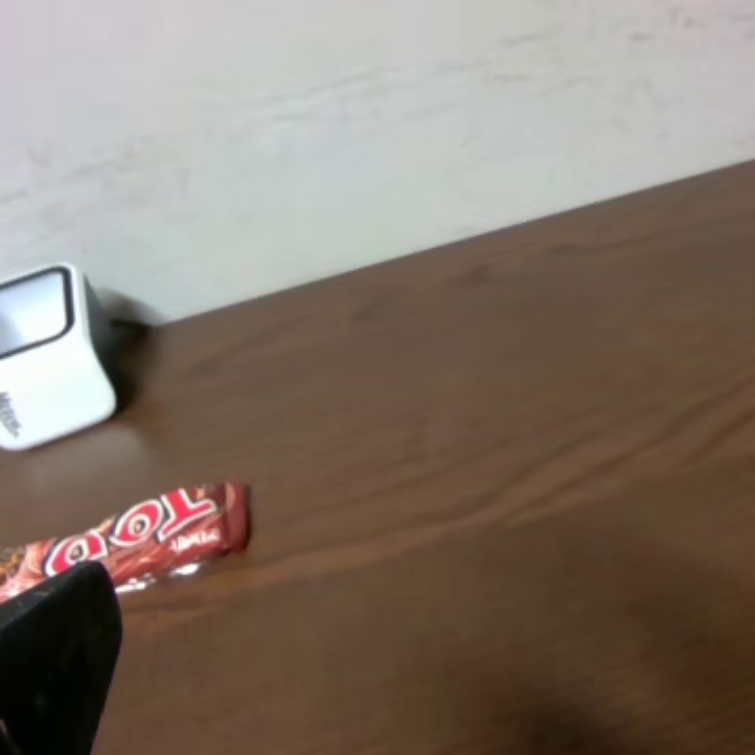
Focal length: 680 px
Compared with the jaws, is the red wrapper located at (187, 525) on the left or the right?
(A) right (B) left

(B) left

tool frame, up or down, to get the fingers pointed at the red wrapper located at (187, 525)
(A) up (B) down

(B) down

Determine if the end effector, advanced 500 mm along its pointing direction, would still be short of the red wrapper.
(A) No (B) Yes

(A) No

